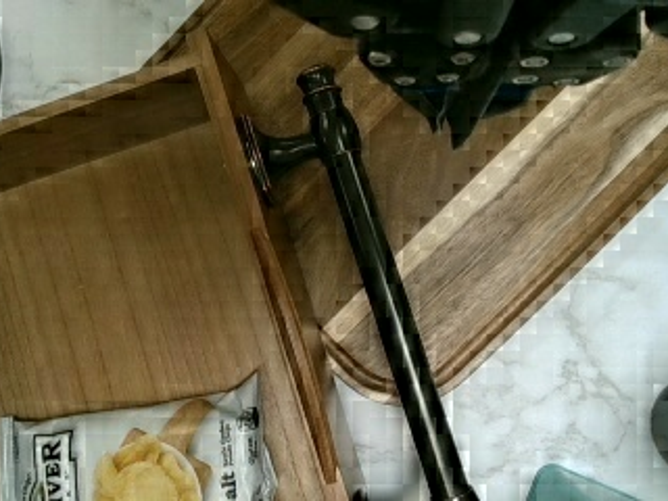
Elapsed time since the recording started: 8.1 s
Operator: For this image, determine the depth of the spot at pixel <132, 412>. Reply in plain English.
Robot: The estimated depth of the spot at pixel <132, 412> from the camera is 0.401 metres.
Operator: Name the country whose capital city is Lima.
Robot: Peru
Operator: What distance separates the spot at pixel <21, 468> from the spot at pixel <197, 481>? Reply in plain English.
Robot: Measured in 3D, the distance from the spot at pixel <21, 468> to the spot at pixel <197, 481> is 0.121 metres.
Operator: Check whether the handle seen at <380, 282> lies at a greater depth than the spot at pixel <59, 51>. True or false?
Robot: false
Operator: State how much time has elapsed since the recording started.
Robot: 8.1 seconds
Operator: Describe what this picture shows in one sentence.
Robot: An open wooden drawer with a dark metal bar handle and a bag of chips inside sits in front of a wooden board on a white marbled surface, with a dark studded object at the top.
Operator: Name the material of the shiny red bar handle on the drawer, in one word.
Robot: Black, not red; metal
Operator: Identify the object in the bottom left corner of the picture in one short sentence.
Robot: It is a bag of chips.
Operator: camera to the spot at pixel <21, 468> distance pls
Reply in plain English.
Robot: The scene depth at the spot at pixel <21, 468> is 0.405 metres.
